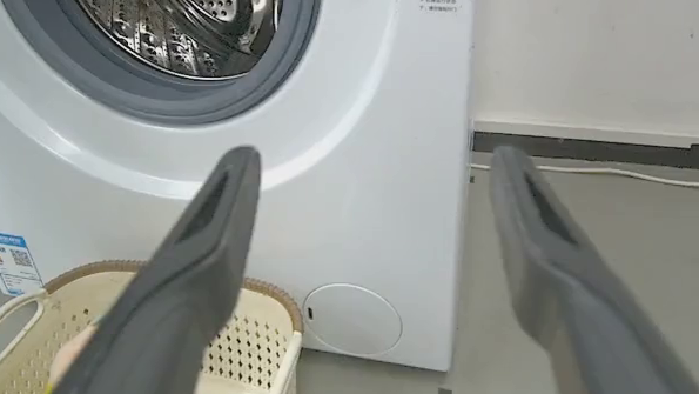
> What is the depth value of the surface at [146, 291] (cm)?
8.0 centimetres.
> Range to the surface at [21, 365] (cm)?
59.9 centimetres.
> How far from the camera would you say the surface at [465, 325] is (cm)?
76.6 centimetres.
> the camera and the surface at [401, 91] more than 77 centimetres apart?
No.
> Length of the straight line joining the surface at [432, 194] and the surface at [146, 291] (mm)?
466 millimetres.
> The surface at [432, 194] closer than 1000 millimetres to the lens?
Yes.
